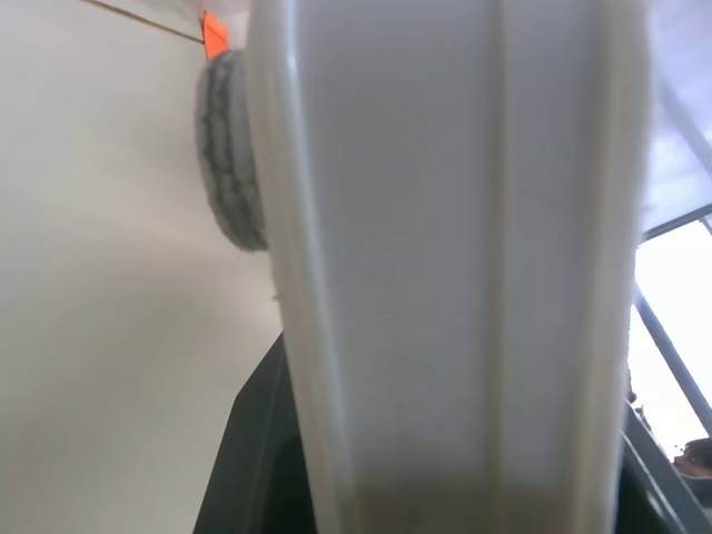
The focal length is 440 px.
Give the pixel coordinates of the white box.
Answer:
(446, 244)

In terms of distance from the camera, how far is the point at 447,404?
0.059 m

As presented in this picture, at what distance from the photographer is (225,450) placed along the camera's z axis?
0.207ft

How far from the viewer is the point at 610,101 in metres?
0.053

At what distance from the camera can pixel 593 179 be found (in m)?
0.055

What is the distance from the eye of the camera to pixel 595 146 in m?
0.054
